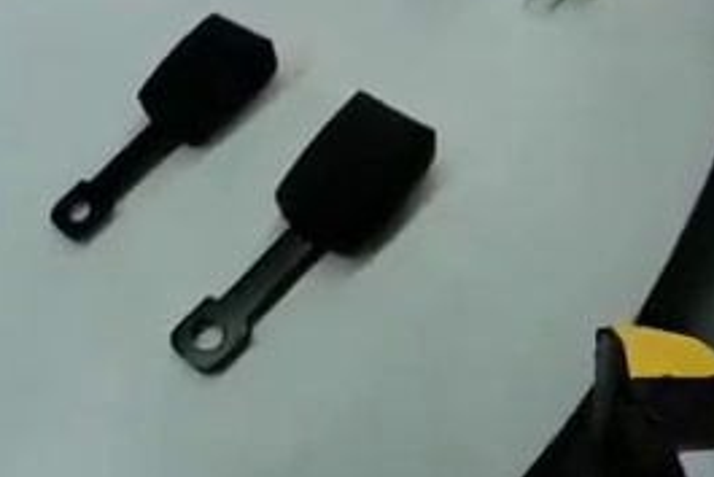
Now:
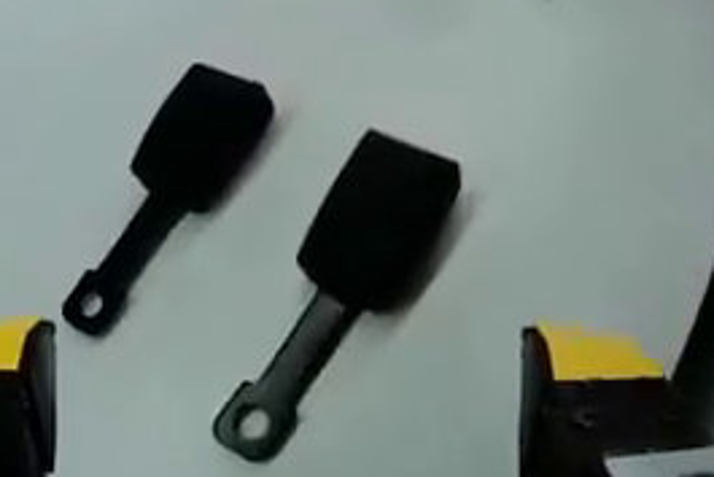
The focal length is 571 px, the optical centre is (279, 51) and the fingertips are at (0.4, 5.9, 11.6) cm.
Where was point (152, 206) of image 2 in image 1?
[151, 133]
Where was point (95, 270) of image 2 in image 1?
[89, 182]
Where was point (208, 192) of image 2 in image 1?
[205, 129]
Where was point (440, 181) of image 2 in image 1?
[416, 146]
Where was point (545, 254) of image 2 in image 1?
[507, 226]
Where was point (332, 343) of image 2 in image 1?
[295, 275]
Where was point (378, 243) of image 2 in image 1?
[351, 193]
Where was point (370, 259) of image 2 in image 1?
[341, 206]
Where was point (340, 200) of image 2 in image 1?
[321, 149]
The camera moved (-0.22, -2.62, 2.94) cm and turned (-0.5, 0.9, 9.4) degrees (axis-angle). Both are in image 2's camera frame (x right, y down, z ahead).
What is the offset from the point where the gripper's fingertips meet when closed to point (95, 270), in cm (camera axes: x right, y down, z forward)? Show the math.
Same point in image 1: (89, 182)
Lens distortion: too large to triangulate
Depth ≈ 26.7 cm
Right of the camera ≈ -9.4 cm
Down from the camera ≈ 11.2 cm
From the fingertips = (right, down, depth) - fingertips = (-9.4, 11.2, 26.7) - (0.4, 5.9, 11.6) = (-9.8, 5.3, 15.1) cm
Between the fingers? no
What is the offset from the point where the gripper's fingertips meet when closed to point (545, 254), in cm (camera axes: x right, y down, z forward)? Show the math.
Same point in image 1: (507, 226)
Lens distortion: too large to triangulate
Depth ≈ 23.1 cm
Right of the camera ≈ 12.3 cm
Down from the camera ≈ 9.3 cm
From the fingertips = (right, down, depth) - fingertips = (12.3, 9.3, 23.1) - (0.4, 5.9, 11.6) = (11.9, 3.4, 11.5) cm
Between the fingers? no
